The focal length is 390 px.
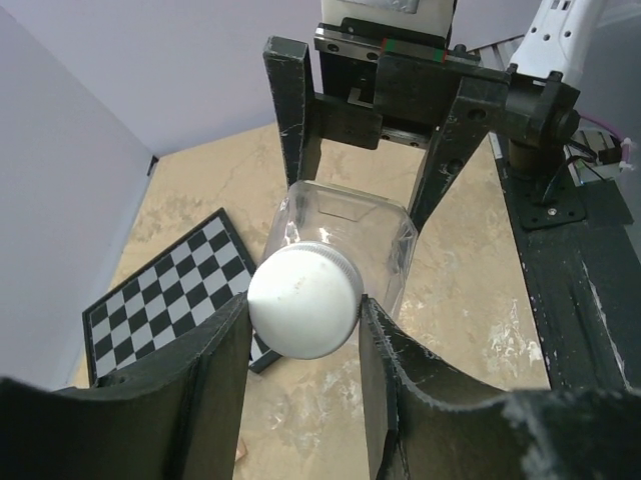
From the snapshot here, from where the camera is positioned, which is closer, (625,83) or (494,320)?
(494,320)

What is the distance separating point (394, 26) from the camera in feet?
0.58

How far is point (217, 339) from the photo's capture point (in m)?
0.10

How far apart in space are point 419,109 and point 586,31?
30.5 cm

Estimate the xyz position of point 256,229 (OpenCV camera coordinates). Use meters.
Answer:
(-0.119, -0.023, 0.666)

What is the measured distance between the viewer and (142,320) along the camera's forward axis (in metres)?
0.62

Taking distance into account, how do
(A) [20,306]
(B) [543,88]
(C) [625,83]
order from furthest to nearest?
1. (A) [20,306]
2. (C) [625,83]
3. (B) [543,88]

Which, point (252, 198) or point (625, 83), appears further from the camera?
point (252, 198)

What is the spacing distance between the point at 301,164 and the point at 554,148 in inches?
14.40

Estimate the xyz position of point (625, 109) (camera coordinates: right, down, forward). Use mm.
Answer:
(397, -178, 512)

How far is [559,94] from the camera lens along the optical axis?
1.289 feet

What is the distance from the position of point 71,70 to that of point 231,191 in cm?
41.5

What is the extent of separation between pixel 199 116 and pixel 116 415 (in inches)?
35.09

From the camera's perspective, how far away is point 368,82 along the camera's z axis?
0.22 meters

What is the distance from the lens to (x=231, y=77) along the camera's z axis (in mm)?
764

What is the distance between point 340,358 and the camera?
488 mm

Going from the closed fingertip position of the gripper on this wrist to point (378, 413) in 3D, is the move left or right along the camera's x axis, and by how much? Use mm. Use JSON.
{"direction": "right", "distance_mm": 20}

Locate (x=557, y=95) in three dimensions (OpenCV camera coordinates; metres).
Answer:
(0.234, -0.150, 0.392)

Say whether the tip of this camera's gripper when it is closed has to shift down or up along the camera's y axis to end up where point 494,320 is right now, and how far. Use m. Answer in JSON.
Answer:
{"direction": "down", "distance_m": 0.064}

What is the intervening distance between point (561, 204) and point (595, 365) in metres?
0.19

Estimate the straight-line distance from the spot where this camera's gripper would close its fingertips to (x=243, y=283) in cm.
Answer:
45.2

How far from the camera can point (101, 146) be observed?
32.16 inches

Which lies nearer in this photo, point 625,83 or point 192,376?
point 192,376

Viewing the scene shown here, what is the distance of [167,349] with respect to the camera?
3.72 inches

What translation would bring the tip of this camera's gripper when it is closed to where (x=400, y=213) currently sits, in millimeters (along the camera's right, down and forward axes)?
(45, -39, 46)

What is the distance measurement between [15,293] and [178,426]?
0.72 meters

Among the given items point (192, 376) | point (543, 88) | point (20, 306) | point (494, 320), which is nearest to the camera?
point (192, 376)
